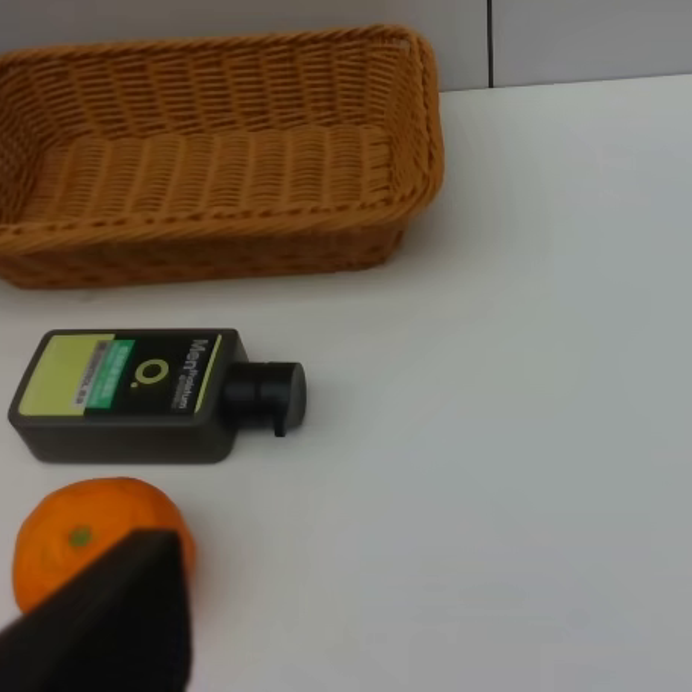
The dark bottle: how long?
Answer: 13.3 centimeters
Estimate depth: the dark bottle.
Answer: 42.9 centimeters
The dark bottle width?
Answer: 6.4 centimeters
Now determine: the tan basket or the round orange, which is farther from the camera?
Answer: The tan basket
